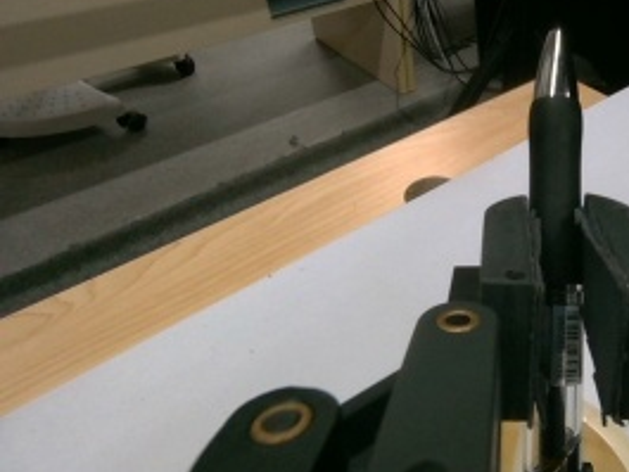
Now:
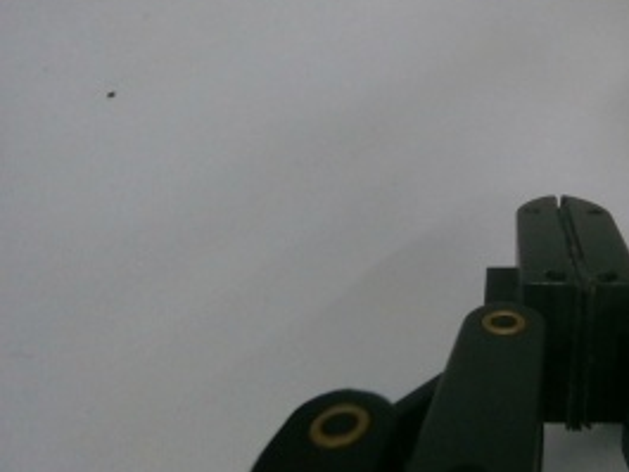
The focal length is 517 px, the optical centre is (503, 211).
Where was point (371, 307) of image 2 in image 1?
out of view
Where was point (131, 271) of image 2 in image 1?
out of view
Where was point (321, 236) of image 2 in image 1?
out of view
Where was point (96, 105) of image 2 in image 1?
out of view
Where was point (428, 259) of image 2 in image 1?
out of view
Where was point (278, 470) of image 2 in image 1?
on the gripper
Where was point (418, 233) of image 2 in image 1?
out of view
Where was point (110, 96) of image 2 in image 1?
out of view
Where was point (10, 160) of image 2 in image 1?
out of view
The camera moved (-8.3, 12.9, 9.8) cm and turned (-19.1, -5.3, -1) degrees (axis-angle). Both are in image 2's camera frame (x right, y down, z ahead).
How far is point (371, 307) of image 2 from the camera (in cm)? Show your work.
Match in image 1: out of view, so can't triangulate
Estimated depth ≈ 12.7 cm
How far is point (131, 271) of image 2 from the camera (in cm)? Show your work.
Match in image 1: out of view, so can't triangulate
Estimated depth ≈ 13.3 cm
